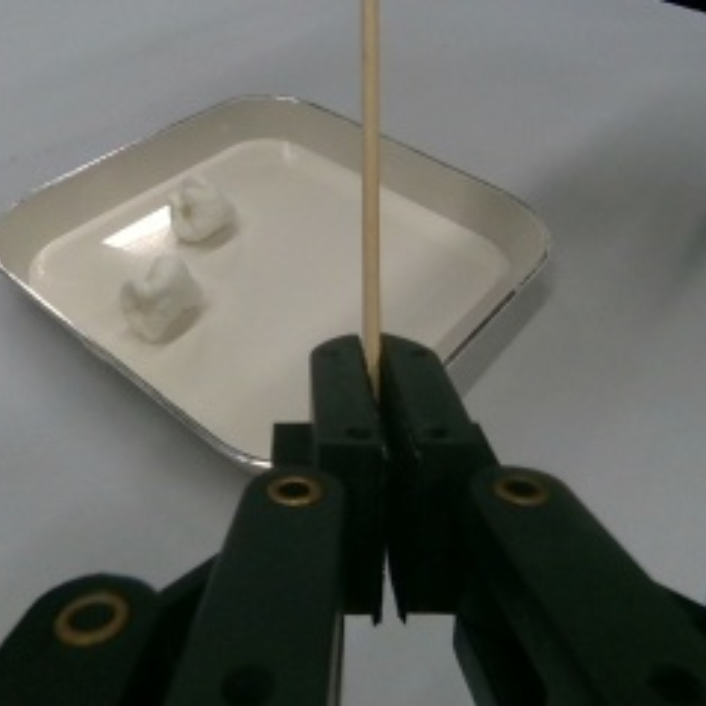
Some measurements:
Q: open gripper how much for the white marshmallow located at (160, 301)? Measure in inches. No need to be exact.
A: Around 1in
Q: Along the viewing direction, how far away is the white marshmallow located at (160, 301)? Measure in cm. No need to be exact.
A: Around 19cm
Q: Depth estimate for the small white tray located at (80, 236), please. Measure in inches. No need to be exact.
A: Around 9in
